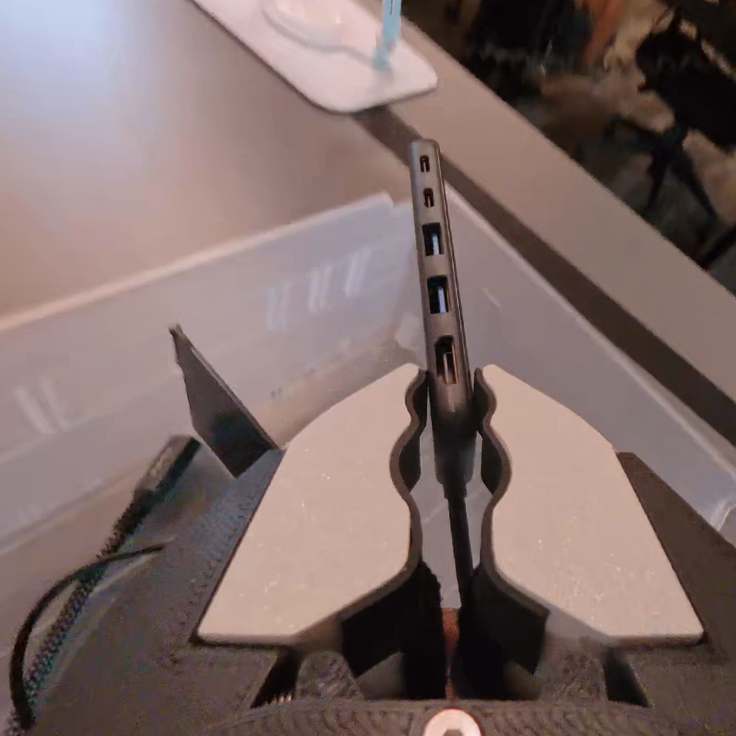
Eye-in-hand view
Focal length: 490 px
From the camera, how far is the slim black USB hub at column 434, row 272 in centimetres? Leave out the unit. 13.9
Distance from the slim black USB hub at column 434, row 272 to the grey table at column 10, row 81 in centimetres? Leave out the unit. 36.1
how much behind the surface at column 320, row 368 is the grey table at column 10, row 81
I need it in centimetres. Leave out the unit. 7.4
Find out if the surface at column 620, row 580 is farther than 10 cm from the camera no
Tell me which of the surface at column 701, row 258 and the surface at column 138, row 64 is more distant from the lens. surface at column 701, row 258
